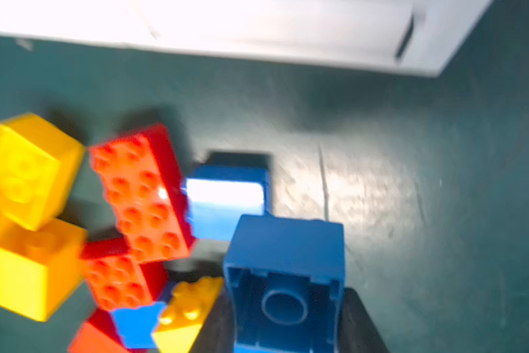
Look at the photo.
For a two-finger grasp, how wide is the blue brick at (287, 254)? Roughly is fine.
~31 millimeters
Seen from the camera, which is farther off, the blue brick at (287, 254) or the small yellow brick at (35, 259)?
the small yellow brick
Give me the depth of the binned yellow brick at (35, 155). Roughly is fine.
~166 millimeters
